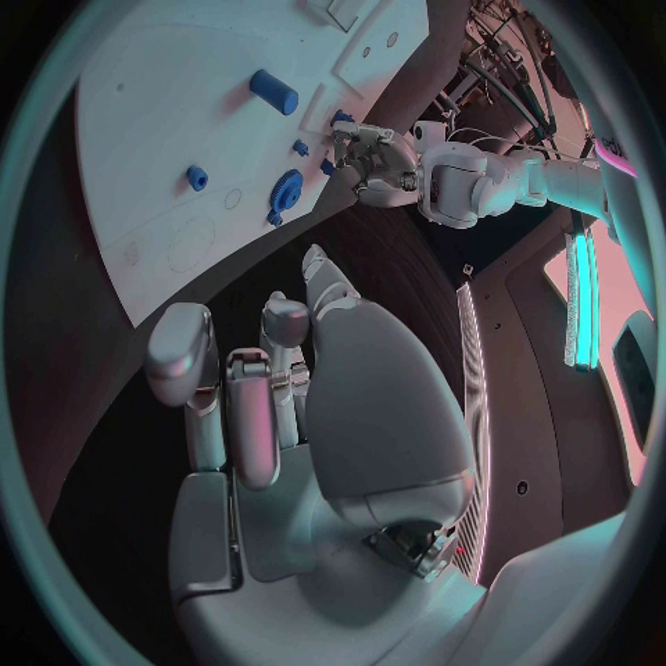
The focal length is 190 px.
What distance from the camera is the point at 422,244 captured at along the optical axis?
2220 mm

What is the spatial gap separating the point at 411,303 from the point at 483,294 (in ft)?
5.825

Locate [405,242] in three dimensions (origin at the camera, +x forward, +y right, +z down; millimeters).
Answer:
(1839, 843, -782)

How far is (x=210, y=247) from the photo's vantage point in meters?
0.199

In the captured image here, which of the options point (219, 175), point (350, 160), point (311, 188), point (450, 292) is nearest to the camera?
point (219, 175)

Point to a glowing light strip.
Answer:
[577, 299]

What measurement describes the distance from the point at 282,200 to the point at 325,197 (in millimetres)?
230

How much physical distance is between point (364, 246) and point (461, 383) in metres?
1.347

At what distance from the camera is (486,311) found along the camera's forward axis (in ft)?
6.374

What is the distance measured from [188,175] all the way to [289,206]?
0.183 meters

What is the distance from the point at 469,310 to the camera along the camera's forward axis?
216.2 cm

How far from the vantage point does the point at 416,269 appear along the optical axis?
173.1 cm

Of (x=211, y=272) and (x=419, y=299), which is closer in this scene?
(x=211, y=272)

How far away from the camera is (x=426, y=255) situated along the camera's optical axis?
2.150 m

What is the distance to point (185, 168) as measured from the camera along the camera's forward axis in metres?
0.093

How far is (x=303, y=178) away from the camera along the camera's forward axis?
0.899 ft

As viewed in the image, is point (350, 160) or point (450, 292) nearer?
point (350, 160)

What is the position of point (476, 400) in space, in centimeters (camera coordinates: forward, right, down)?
(137.0, 137.7, 50.6)
